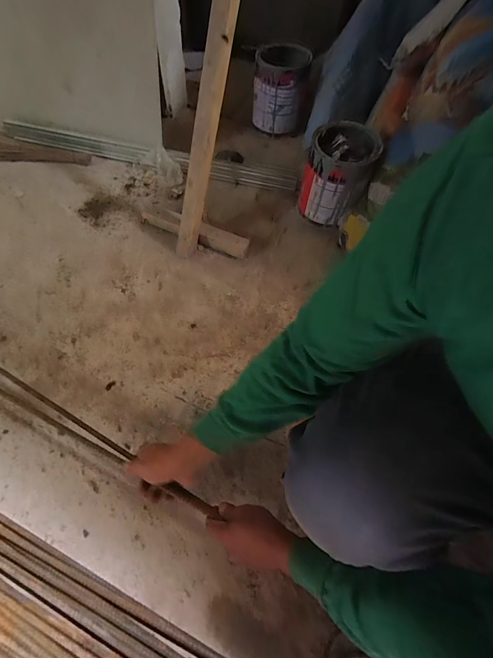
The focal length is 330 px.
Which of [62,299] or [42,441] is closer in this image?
[42,441]

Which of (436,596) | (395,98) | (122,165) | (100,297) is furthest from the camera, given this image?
(122,165)

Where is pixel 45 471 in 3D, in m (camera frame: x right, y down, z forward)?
(-0.375, 0.263, 0.601)

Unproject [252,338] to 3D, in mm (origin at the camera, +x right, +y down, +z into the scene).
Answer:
(11, 19, 756)

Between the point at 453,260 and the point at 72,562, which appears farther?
the point at 72,562

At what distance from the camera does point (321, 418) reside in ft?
1.140

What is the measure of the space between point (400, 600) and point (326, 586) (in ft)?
0.263

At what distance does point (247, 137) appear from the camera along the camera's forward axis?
107.5cm

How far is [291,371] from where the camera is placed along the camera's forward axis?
0.425 metres

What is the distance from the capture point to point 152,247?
2.790ft

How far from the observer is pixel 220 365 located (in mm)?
722

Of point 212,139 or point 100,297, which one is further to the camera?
point 100,297

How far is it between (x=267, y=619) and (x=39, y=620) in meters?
0.346

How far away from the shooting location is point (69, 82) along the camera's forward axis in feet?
3.299

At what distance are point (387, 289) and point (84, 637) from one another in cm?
63.9

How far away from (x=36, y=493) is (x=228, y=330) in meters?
0.481

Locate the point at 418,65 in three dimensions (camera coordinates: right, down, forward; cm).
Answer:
(39.7, -61.4, 77.1)

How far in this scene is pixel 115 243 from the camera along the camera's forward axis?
2.779 ft

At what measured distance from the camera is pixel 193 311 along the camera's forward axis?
0.772 metres

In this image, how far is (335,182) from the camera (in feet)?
2.572

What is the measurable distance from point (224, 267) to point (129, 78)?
26.95 inches

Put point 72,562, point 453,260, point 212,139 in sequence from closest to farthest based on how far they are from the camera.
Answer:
point 453,260, point 72,562, point 212,139

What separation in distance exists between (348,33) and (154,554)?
1307 millimetres
